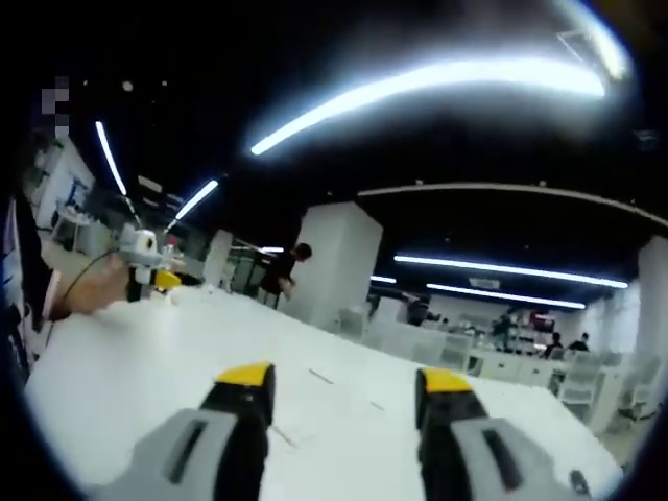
Is the surface at (444,363) nearer to the camera than the surface at (321,293), or the other way round?

The surface at (444,363)

The surface at (256,325) and the surface at (275,96): how much farther off is the second one?

About 3 ft

Quick one: depth of the surface at (468,301)?

About 14 ft

camera distance: the surface at (318,428) less than the surface at (408,401)? Yes or no?

Yes

So how far is the surface at (256,325) from the surface at (321,293)?

About 8 ft

I'd like to know the distance between the surface at (468,301) and the surface at (275,96).

About 16 ft

